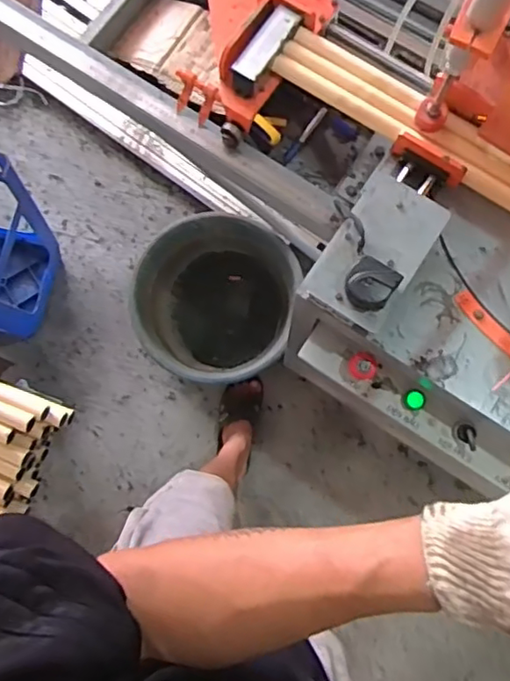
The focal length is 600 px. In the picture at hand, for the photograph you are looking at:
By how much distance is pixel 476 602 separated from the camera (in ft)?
1.02

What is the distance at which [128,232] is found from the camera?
161.6 centimetres

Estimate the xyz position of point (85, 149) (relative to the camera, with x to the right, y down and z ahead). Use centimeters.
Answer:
(-48.0, -54.0, 169.2)

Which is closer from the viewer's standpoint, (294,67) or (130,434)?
(294,67)

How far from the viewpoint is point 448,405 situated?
86.6 centimetres

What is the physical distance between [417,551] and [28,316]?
4.623ft

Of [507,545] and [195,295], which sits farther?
[195,295]

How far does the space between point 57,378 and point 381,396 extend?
962mm

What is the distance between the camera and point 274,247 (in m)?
1.51

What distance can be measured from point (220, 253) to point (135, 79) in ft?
1.98

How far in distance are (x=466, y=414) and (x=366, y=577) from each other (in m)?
0.58

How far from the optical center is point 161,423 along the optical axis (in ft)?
4.99

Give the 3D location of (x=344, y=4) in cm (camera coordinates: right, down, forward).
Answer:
(25.9, -97.0, 170.0)

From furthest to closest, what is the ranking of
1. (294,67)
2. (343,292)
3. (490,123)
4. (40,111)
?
1. (40,111)
2. (294,67)
3. (343,292)
4. (490,123)

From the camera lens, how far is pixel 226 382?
1.50m

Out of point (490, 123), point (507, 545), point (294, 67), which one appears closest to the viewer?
point (507, 545)

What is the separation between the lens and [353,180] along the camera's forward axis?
914mm

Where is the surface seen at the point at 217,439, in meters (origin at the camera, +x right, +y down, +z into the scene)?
(-0.093, 0.246, 1.503)

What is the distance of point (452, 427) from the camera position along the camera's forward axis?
0.86 metres

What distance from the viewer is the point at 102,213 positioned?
165.6 cm

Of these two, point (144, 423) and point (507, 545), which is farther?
point (144, 423)

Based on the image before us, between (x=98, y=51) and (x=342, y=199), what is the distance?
18.95 inches

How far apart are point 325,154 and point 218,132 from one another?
179 millimetres
